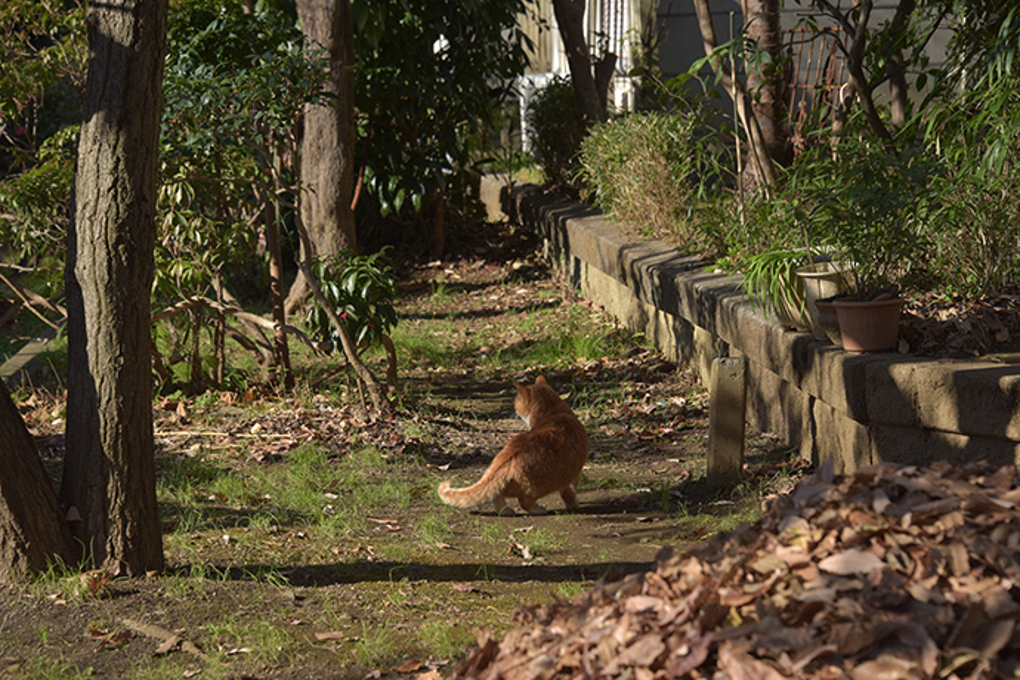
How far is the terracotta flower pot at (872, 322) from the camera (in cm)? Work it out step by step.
Edge pixels: (832, 304), (902, 304)
Actual span ≈ 30.7 cm
Apparent span = 902 − 832 = 70 px
Focal length ≈ 2150 px
Depth = focal length × actual span ÷ apparent span = 2150 × 30.7 ÷ 70 = 942.9 cm
